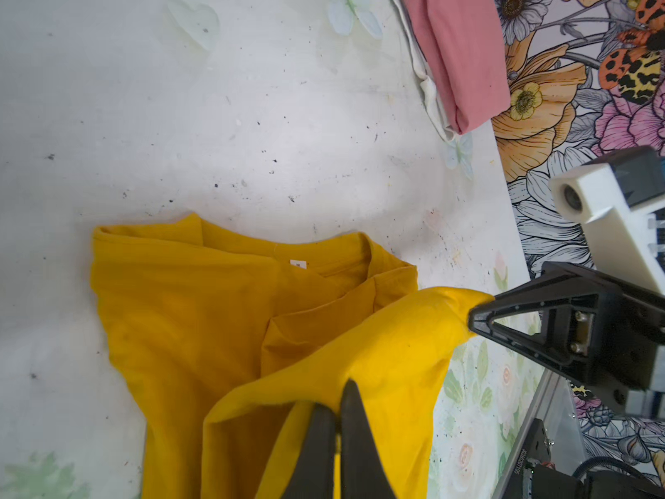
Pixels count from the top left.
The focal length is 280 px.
State how much farther from the camera the point at 264,188 is than the point at 105,287.
[a] 20.8 centimeters
[b] 7.0 centimeters
[c] 12.0 centimeters
[d] 4.0 centimeters
b
Tell me the distance from the camera to the point at 318,211.
[a] 24.2 centimeters
[b] 46.4 centimeters
a
Which of the two, the point at 553,37 or the point at 600,191, is further from the camera?
[a] the point at 553,37
[b] the point at 600,191
a
What is the Euclidean distance between the point at 526,161 and the point at 513,233?
[a] 10.1 centimeters
[b] 16.2 centimeters
[c] 26.1 centimeters
[d] 6.3 centimeters
b
Please tell me the depth of the point at 526,161 as seen from the camera.
[a] 56.7 centimeters
[b] 36.0 centimeters
a
What's the distance from my viewpoint to the point at 513,233?
[a] 12.3 centimeters
[b] 25.3 centimeters
[c] 52.2 centimeters
c
